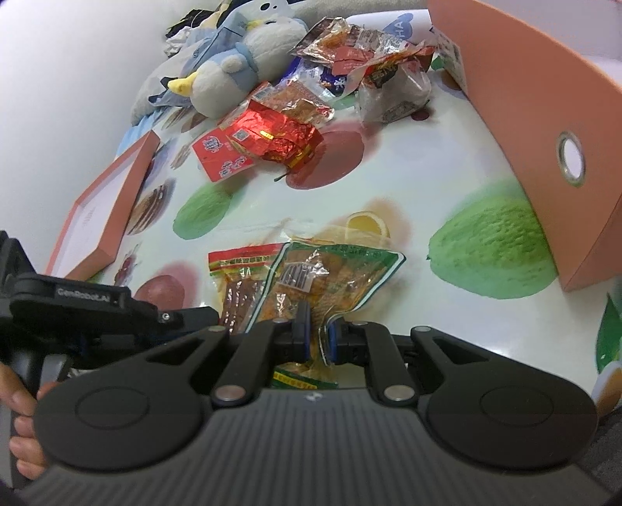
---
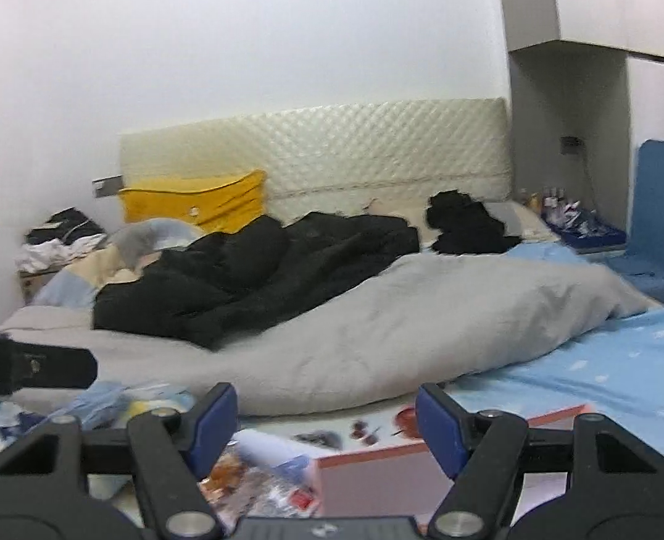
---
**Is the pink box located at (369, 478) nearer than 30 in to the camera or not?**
Yep.

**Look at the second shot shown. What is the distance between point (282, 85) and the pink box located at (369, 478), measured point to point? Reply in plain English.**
Straight-line distance, point (282, 85) to the pink box located at (369, 478): 72.6 in.

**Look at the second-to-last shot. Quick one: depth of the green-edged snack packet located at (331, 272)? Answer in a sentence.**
The distance between the lens and the green-edged snack packet located at (331, 272) is 6.2 in.

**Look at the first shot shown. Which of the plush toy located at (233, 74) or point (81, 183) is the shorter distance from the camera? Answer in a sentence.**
Out of the plush toy located at (233, 74) and point (81, 183), closest to the camera is the plush toy located at (233, 74).

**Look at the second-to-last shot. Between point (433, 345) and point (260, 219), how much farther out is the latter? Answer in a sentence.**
Point (260, 219) is more remote from the camera than point (433, 345) by 7.0 in.

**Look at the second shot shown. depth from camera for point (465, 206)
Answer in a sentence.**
Seen from the camera, point (465, 206) lies at a depth of 62.0 in.

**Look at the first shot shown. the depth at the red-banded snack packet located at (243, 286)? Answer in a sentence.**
The red-banded snack packet located at (243, 286) lies at roughly 7.2 in from the camera.

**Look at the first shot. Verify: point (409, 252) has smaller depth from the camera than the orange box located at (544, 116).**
Nope.

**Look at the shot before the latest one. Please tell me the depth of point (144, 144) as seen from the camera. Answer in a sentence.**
The depth at point (144, 144) is 18.0 in.

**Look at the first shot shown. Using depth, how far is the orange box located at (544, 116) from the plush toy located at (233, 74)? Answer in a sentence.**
The segment joining the orange box located at (544, 116) and the plush toy located at (233, 74) has a length of 15.8 in.

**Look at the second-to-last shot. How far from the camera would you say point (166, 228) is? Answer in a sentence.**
The distance between the lens and point (166, 228) is 12.5 in.

